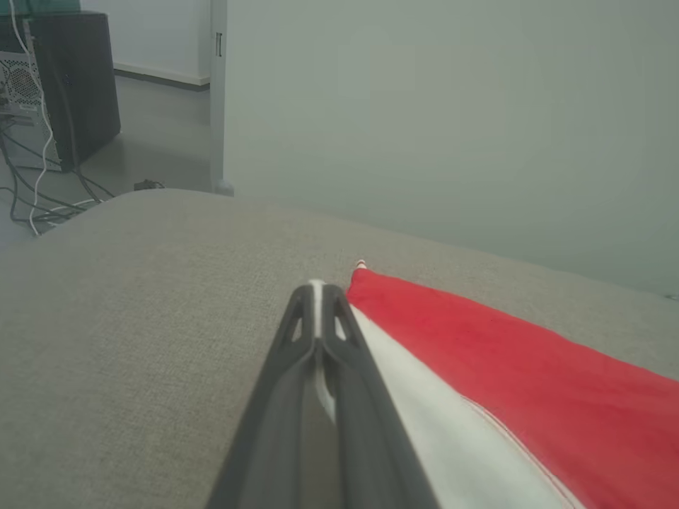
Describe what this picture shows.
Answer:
A gripper reaches over a grey-beige surface beside a red and white piece of fabric, with a pale partition and a dark box-like machine with cables behind.
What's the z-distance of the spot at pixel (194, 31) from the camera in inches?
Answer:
Around 88.6 inches.
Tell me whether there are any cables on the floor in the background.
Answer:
Yes, there are cables on the floor in the background.
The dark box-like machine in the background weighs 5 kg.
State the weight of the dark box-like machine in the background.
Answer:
The dark box-like machine weighs 5 kg.
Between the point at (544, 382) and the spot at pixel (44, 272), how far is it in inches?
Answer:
approx 13.9 inches
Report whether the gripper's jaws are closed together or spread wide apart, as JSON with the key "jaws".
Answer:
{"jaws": "closed together"}
